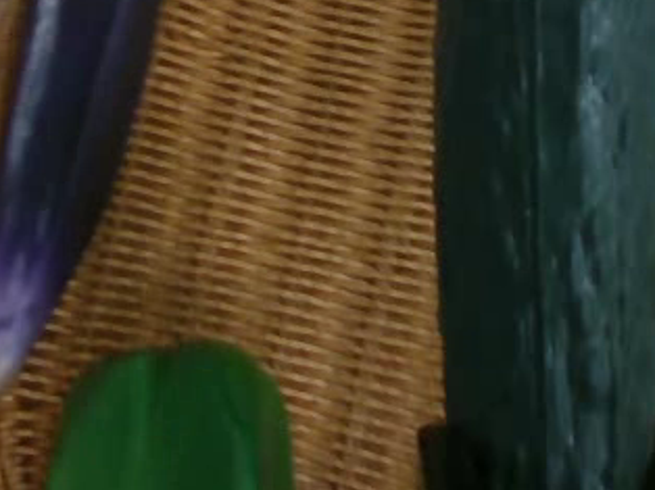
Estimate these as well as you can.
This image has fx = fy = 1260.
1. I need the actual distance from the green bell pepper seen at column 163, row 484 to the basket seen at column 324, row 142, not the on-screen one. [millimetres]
134 mm.
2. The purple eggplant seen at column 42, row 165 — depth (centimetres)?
39.6 cm.
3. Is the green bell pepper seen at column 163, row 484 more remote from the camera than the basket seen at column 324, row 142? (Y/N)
N.
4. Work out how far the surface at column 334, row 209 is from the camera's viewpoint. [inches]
16.2 in.
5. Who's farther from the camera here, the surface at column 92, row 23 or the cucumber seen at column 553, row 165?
The surface at column 92, row 23.
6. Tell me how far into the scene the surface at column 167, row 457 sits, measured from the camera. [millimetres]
342 mm.
